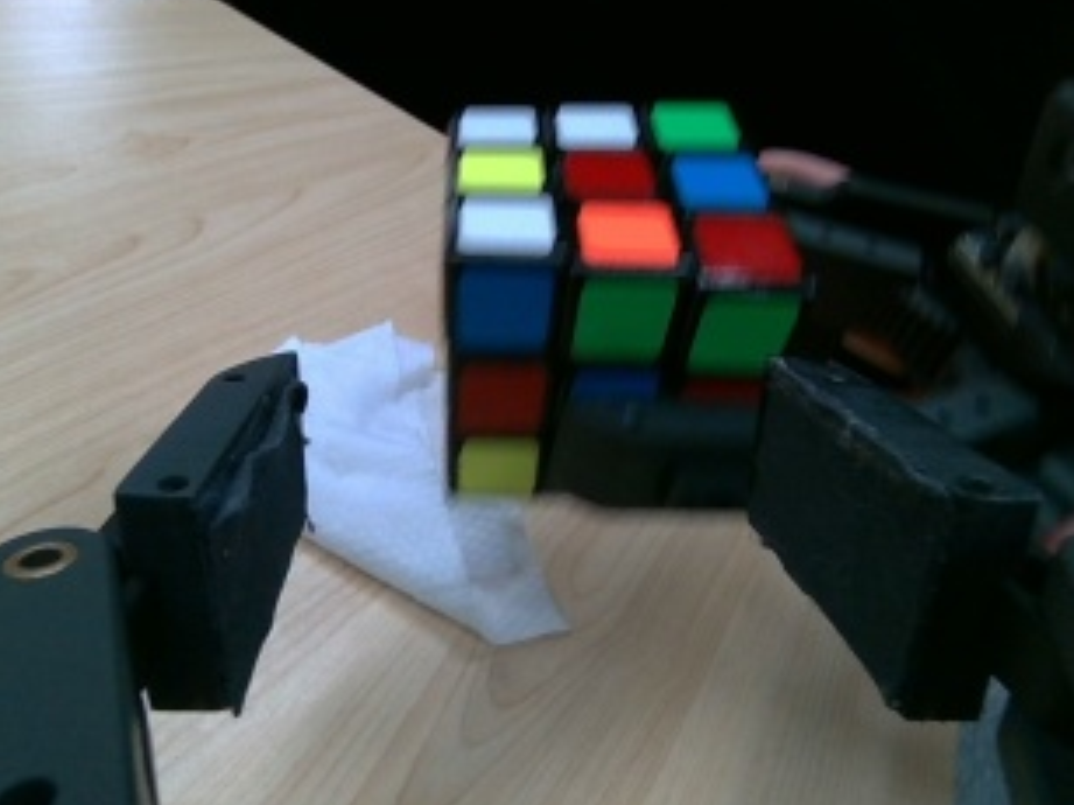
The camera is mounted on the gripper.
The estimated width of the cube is 5.3 centimeters.
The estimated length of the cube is 7.5 centimeters.
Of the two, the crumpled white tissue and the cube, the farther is the crumpled white tissue.
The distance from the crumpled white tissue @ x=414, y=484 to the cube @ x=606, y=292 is 15.7 centimeters.
